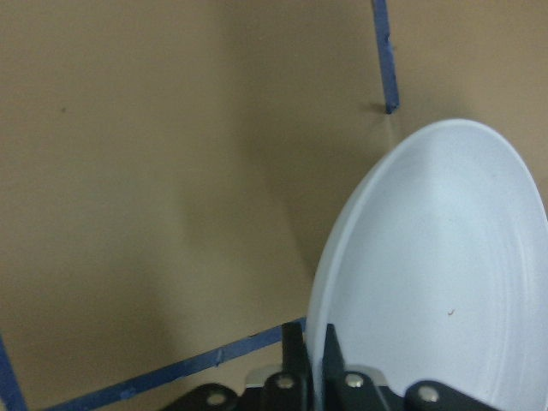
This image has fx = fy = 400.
The surface at (x=61, y=298) to the surface at (x=292, y=44), how far? A rough figure will do.
=> 187 millimeters
What's the range from the camera to the surface at (x=301, y=189)? A rough figure will do.
=> 237 millimeters
I want to know how far the surface at (x=412, y=230) is from the camera. A rough figure will do.
=> 198 millimeters
Between the surface at (x=29, y=247) and the surface at (x=331, y=17), how much farther out is the latter? A rough figure will do.
=> 33 millimeters
